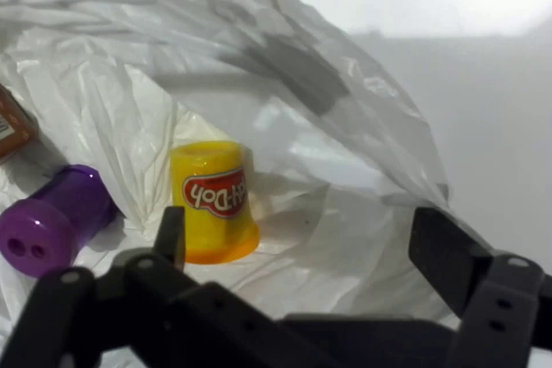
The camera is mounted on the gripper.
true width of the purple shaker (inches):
1.6
